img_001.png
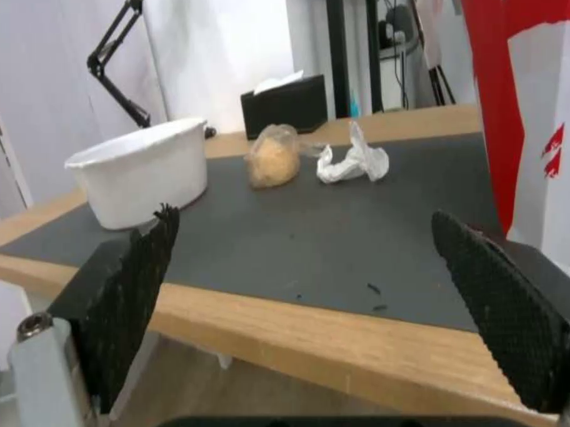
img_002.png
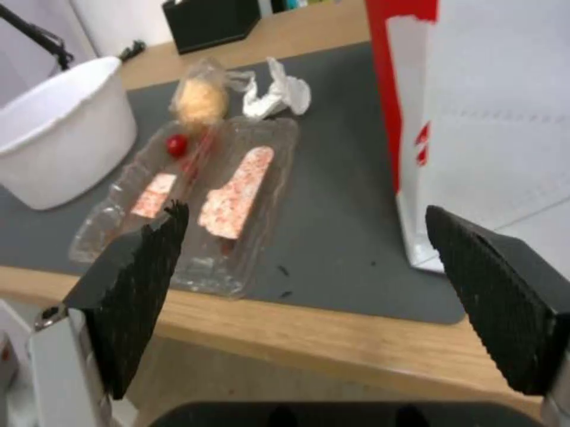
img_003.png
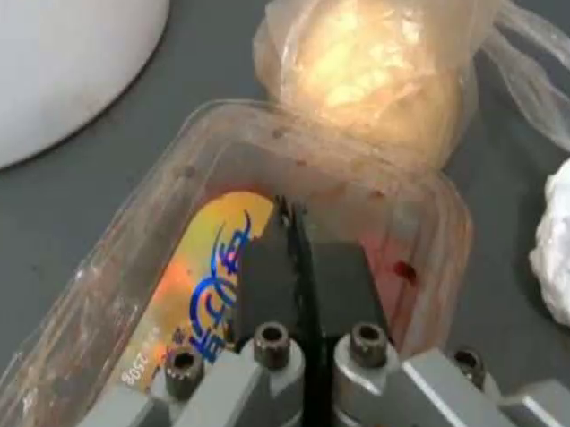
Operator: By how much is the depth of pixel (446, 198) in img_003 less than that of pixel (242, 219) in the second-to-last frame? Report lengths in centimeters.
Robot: 13 cm
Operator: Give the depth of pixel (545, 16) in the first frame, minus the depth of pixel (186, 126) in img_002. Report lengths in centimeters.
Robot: -27 cm
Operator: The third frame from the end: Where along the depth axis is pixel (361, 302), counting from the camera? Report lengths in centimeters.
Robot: 26 cm
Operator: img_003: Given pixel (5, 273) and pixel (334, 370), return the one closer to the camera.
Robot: pixel (334, 370)
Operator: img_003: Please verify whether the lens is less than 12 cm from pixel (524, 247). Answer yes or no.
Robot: no
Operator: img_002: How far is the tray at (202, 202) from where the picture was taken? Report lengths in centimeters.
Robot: 34 cm
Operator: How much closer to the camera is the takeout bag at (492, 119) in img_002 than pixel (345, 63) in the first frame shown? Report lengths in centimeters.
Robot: 85 cm
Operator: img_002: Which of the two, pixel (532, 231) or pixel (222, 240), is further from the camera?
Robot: pixel (222, 240)
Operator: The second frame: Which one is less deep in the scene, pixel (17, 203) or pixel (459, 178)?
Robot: pixel (459, 178)
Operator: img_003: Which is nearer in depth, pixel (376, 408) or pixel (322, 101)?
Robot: pixel (376, 408)
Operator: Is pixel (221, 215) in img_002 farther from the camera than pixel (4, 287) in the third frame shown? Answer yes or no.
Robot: yes
